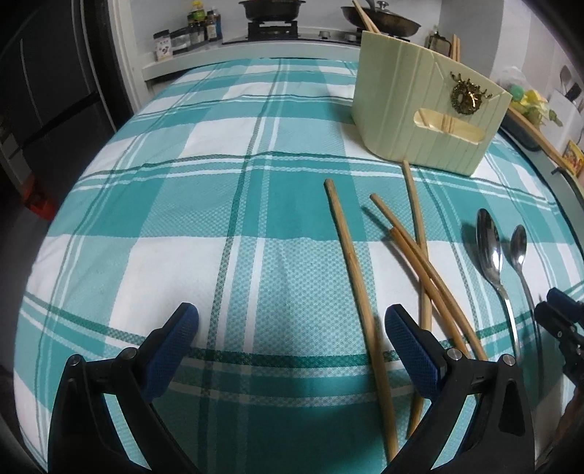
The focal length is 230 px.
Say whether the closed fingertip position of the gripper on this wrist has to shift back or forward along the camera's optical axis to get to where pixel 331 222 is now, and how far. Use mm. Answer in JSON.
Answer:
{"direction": "forward", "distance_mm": 27}

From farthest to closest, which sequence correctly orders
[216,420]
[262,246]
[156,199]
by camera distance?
[156,199], [262,246], [216,420]

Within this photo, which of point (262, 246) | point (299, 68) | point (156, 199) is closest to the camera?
point (262, 246)

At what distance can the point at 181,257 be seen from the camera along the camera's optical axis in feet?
0.461

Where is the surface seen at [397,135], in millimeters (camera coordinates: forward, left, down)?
(178, -101, -100)

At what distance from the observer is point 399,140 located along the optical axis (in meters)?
0.183

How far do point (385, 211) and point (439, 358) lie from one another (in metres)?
0.110

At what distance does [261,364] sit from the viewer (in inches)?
4.16

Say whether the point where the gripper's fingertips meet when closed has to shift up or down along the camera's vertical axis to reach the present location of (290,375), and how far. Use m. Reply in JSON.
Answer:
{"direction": "down", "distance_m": 0.035}

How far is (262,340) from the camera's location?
0.372 feet

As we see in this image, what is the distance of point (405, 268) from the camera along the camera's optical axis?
0.452ft

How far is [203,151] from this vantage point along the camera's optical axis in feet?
0.684

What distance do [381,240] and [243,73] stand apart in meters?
0.476

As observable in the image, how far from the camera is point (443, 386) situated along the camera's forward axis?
0.050m

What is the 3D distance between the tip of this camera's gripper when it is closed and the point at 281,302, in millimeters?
7

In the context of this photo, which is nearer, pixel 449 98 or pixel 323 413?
pixel 323 413

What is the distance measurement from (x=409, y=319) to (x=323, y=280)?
58 millimetres

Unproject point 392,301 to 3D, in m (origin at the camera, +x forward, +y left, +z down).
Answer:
(0.125, -0.062, 0.037)

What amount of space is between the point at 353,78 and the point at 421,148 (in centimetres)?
31.3

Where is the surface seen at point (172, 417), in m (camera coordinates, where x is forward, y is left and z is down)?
(0.083, 0.065, 0.098)

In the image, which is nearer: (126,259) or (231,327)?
(231,327)

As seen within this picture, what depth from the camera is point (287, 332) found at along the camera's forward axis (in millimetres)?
115

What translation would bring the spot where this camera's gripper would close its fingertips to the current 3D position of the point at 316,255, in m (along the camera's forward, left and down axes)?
(0.012, -0.017, -0.026)

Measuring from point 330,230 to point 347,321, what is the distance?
0.063m

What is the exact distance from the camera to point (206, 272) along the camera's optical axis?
0.135 meters

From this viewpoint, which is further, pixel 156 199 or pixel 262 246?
pixel 156 199

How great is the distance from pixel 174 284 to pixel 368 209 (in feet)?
0.491
